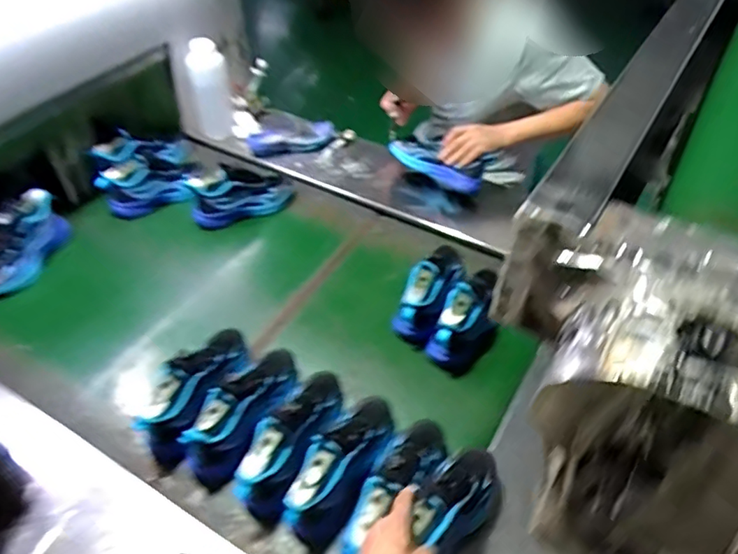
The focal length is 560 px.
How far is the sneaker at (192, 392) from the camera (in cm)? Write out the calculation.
Edge pixels: (240, 331), (154, 459)
Physical span across the view: about 27.1 cm
Apparent span = sqrt((240 - 154)^2 + (459 - 331)^2) = 154 px
Depth = focal length * physical span / apparent span = 560 * 27.1 / 154 = 98.5 cm
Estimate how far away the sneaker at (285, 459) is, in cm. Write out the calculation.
Edge pixels: (328, 371), (248, 512)
Physical span across the view: about 26.9 cm
Apparent span = sqrt((328 - 248)^2 + (512 - 371)^2) = 162 px
Depth = focal length * physical span / apparent span = 560 * 26.9 / 162 = 93.0 cm
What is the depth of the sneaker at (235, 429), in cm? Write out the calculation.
Edge pixels: (285, 349), (196, 479)
Physical span across the view: about 27.2 cm
Apparent span = sqrt((285 - 196)^2 + (479 - 349)^2) = 158 px
Depth = focal length * physical span / apparent span = 560 * 27.2 / 158 = 96.4 cm
